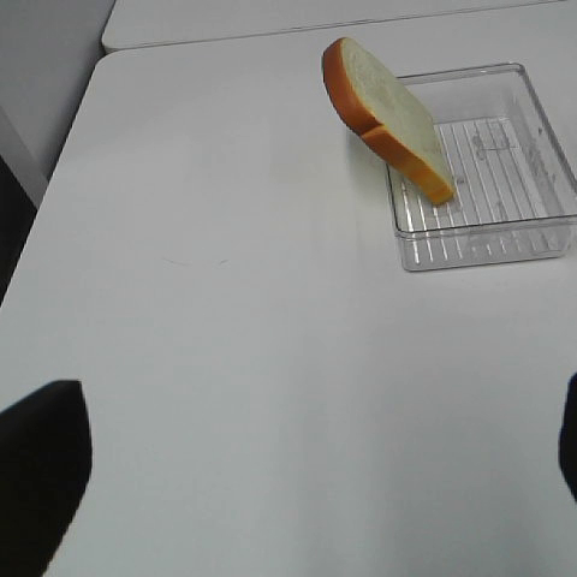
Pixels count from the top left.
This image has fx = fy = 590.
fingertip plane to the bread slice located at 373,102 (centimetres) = 34.4
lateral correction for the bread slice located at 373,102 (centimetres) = right: 4.0
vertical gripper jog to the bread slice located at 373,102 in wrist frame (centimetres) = up: 2.7
